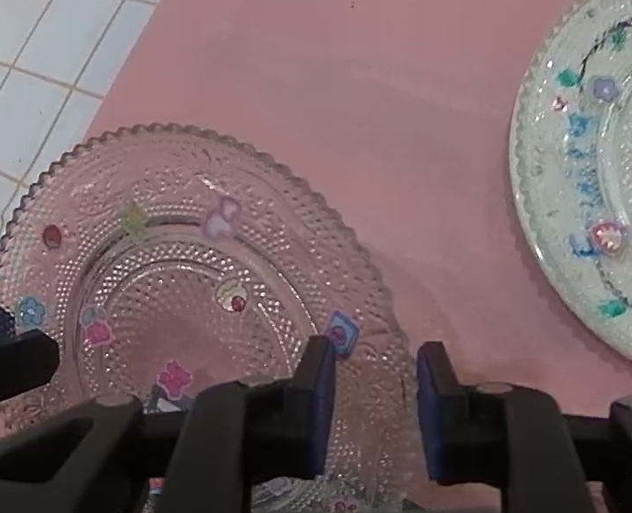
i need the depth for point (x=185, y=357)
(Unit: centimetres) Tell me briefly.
Looking through the camera, point (x=185, y=357) is about 17.6 cm away.
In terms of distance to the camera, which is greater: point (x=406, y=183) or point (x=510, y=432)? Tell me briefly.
Seen from the camera, of point (x=406, y=183) and point (x=510, y=432) the further one is point (x=406, y=183).
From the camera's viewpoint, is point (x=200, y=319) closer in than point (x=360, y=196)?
yes
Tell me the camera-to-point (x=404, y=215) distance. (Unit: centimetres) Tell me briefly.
Point (x=404, y=215) sits 21.9 cm from the camera.
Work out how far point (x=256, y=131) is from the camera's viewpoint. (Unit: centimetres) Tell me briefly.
Seen from the camera, point (x=256, y=131) lies at a depth of 24.4 cm.
